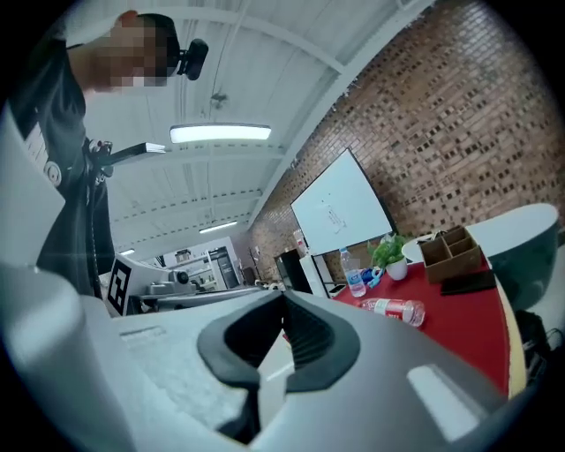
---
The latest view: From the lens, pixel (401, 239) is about 0.47 m away.
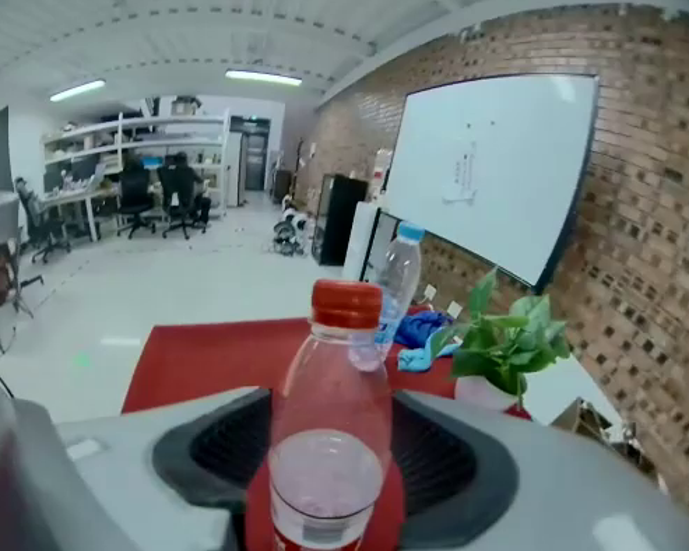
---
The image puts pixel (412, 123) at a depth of 1.24 m.
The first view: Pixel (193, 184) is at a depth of 2.40 m.
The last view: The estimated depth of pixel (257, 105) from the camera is 3.76 m.
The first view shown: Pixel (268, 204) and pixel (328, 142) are 2.18 m apart.
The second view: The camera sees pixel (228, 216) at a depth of 3.88 m.
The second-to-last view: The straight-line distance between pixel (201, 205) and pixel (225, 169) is 1.19 m.
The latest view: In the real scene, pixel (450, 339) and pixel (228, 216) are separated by 4.60 m, point to point.
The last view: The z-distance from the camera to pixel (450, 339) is 0.22 m.
